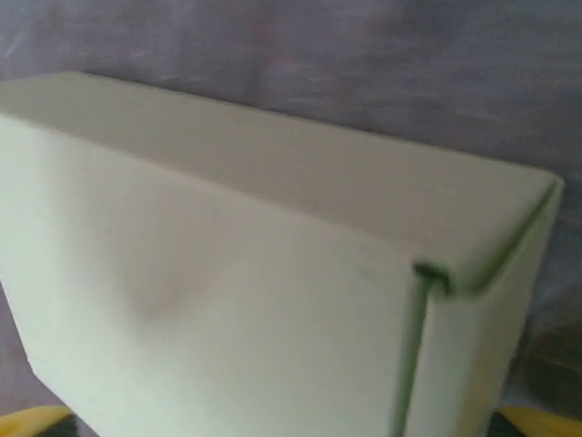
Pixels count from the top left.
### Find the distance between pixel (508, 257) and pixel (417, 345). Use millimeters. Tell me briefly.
The estimated distance from pixel (417, 345) to pixel (508, 257) is 16mm.

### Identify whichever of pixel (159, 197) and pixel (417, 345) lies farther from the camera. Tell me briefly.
Out of pixel (159, 197) and pixel (417, 345), the one further from the camera is pixel (159, 197).

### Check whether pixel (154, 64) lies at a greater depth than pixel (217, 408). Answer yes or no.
yes

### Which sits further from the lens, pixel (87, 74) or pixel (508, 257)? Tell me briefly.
Comparing how far pixel (508, 257) and pixel (87, 74) are from the camera, the farther is pixel (87, 74).

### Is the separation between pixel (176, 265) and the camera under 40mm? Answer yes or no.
no

